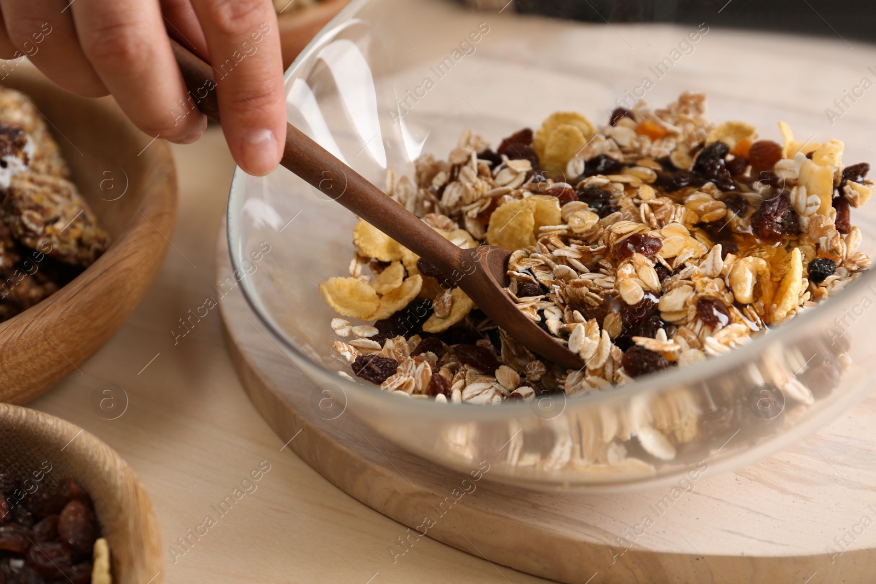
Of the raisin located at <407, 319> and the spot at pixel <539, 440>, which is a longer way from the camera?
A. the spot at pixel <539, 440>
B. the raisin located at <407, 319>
B.
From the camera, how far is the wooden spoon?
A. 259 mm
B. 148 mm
A.
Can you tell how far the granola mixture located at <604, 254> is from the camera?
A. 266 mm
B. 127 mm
A.
